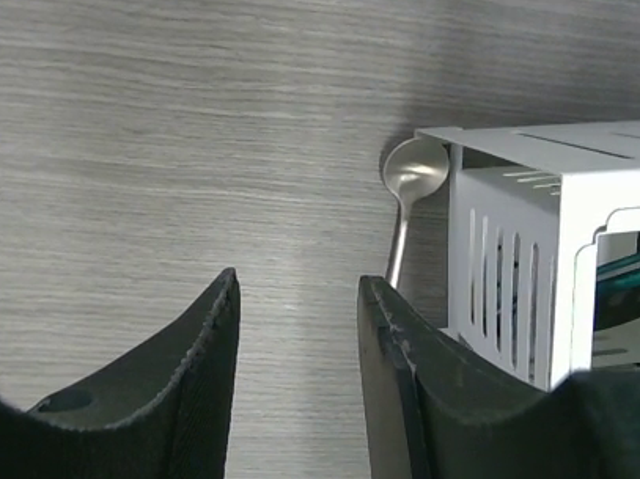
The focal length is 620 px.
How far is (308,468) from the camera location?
0.316 m

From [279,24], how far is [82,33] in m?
0.082

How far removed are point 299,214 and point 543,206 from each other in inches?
4.77

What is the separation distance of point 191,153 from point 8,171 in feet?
0.253

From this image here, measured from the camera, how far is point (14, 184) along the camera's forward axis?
0.261 meters

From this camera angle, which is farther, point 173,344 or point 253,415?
point 253,415

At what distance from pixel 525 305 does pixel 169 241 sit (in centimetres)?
15.6

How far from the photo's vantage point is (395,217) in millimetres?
290

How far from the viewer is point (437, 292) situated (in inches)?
11.93

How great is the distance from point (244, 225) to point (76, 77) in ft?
0.312

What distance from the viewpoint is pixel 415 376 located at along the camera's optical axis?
87 mm

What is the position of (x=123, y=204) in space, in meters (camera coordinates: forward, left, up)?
(0.270, 0.086, 0.015)

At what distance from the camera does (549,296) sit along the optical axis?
17.4cm

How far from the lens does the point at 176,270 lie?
281 millimetres

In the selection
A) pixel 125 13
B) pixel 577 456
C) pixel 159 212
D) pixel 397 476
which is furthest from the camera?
pixel 159 212

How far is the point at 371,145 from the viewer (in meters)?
0.280

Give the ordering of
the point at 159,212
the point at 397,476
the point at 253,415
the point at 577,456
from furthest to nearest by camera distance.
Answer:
1. the point at 253,415
2. the point at 159,212
3. the point at 397,476
4. the point at 577,456

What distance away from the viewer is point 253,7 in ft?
0.843

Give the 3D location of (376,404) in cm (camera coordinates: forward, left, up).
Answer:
(10.9, -1.0, -2.9)

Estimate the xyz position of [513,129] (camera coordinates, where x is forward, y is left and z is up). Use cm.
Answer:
(27.7, -8.7, 5.0)

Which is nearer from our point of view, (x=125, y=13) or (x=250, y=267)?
(x=125, y=13)

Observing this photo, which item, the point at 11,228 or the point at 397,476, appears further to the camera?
the point at 11,228

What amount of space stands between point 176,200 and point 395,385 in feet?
0.667
